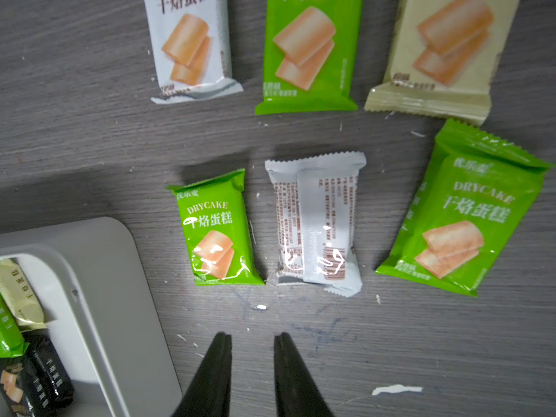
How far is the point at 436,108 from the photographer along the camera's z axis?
12.2 cm

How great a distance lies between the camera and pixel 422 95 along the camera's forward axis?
0.118m

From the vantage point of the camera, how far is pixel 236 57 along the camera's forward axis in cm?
13.6

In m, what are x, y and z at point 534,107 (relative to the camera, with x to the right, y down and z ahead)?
(0.125, -0.046, 0.124)

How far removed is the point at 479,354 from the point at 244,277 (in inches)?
6.27

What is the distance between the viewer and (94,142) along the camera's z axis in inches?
6.42

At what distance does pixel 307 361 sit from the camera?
0.184m

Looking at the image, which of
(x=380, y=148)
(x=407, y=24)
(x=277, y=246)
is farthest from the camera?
(x=277, y=246)

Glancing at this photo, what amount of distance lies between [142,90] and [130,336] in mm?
160

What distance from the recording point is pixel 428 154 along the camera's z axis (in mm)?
136

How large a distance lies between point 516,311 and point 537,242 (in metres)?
0.042

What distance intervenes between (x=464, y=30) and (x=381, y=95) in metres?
0.037

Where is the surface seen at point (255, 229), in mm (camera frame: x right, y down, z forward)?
(-17, 14, 162)

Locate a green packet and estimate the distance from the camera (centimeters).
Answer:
[219, 231], 14.9 centimeters

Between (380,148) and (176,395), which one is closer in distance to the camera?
(380,148)

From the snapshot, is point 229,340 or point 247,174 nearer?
point 229,340

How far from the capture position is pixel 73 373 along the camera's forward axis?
225 millimetres

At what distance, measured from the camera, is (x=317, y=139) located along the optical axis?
141 mm
